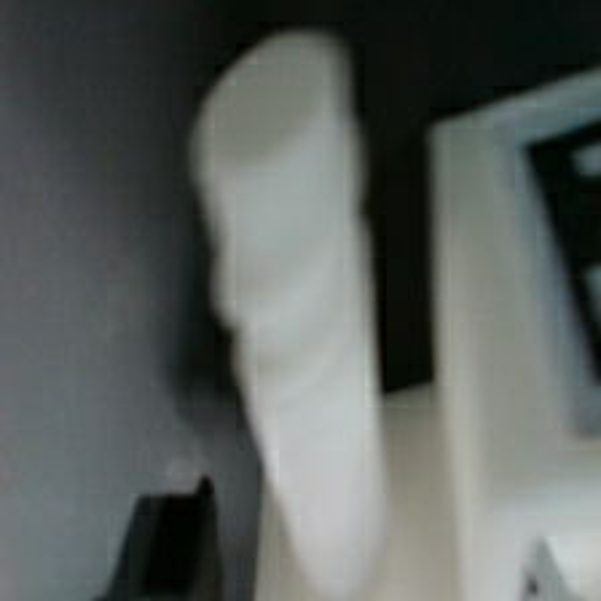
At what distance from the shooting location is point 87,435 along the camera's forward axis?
0.09 m

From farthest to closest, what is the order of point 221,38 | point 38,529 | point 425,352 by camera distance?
point 38,529, point 425,352, point 221,38

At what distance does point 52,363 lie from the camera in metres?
0.08

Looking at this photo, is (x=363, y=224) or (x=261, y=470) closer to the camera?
(x=363, y=224)

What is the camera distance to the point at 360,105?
5.6 cm

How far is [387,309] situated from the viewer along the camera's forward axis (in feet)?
0.23

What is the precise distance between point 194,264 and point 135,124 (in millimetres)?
15

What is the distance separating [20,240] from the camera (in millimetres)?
65

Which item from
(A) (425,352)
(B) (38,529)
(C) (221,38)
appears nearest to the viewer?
(C) (221,38)

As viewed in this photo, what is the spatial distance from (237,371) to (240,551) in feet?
0.13

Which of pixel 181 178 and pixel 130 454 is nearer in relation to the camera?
pixel 181 178

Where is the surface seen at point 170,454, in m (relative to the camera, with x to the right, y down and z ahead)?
(-0.028, 0.019, 0.088)

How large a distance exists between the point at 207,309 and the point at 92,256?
0.02 meters

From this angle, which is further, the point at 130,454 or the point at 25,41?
the point at 130,454

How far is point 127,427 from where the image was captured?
8.5 centimetres

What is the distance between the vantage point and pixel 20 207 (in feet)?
0.20

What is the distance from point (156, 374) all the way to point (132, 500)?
2.7 centimetres

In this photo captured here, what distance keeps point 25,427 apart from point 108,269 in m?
0.04

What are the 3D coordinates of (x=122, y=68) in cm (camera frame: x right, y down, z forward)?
(-2.3, -1.6, 5.4)

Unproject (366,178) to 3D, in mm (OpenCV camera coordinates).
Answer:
(9, -9, 60)

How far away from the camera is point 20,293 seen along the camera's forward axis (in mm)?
69

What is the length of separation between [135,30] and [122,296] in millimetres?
27

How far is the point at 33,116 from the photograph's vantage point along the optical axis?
5.6cm
